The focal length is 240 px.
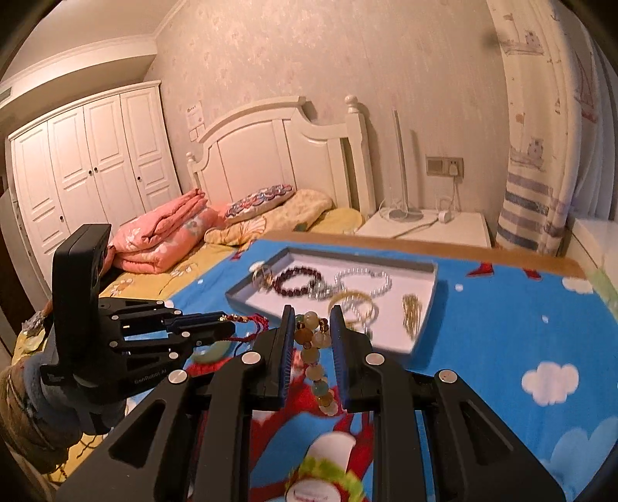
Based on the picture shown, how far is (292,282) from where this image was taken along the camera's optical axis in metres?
0.415

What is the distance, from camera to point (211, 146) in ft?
5.090

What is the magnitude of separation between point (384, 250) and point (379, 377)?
0.397 m

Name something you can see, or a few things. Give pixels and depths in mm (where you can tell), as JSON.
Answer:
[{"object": "white headboard", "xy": [278, 155], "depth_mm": 1286}, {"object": "green bangle", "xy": [210, 351]}]

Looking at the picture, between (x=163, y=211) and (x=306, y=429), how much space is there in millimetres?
1289

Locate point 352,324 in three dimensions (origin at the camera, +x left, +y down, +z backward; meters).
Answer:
(-0.053, 0.089, -0.291)

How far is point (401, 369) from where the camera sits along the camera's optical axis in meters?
0.068

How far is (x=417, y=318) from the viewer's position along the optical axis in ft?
0.888

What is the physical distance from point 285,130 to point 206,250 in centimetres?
76.8

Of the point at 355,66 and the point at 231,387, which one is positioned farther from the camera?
the point at 355,66

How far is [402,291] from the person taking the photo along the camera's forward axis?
0.331 metres

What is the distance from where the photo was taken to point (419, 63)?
0.688m

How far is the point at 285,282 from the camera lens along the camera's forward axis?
0.419 meters

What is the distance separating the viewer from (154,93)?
1.620 metres

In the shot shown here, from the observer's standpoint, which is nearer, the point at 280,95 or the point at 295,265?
the point at 295,265

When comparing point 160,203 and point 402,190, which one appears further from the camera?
point 160,203

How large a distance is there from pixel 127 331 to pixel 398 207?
43.54 inches

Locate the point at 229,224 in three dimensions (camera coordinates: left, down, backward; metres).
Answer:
(0.449, -0.168, -1.258)
